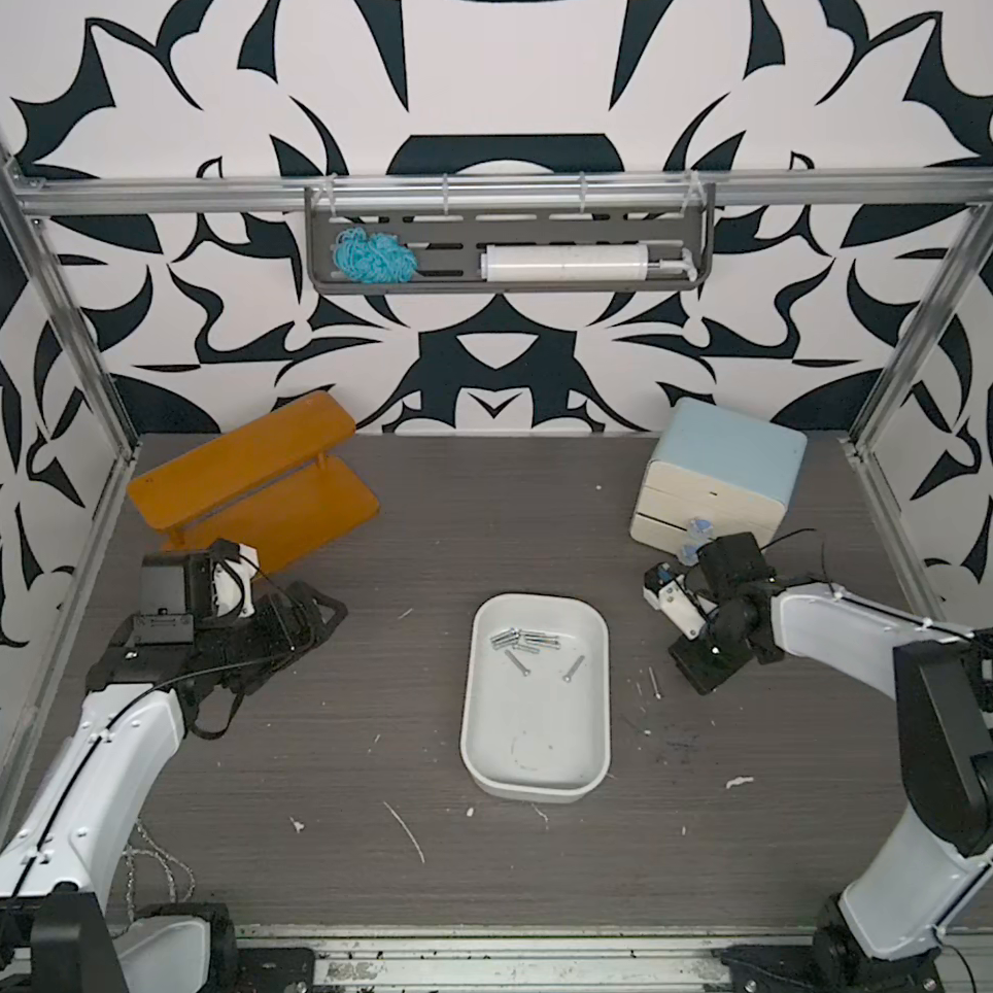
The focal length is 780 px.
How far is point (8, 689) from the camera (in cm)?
91.6
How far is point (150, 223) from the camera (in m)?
0.98
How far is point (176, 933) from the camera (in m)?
0.61
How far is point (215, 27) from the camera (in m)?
0.81
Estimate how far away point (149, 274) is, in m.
1.04
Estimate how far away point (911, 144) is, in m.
0.92
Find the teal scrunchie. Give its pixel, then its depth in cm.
(376, 258), 91.9 cm
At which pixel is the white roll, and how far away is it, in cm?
(501, 263), 91.6 cm
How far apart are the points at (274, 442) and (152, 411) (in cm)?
30.8
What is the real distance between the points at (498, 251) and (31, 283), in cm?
60.8
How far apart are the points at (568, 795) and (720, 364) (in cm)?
68.5
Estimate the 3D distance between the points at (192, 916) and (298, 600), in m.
0.28
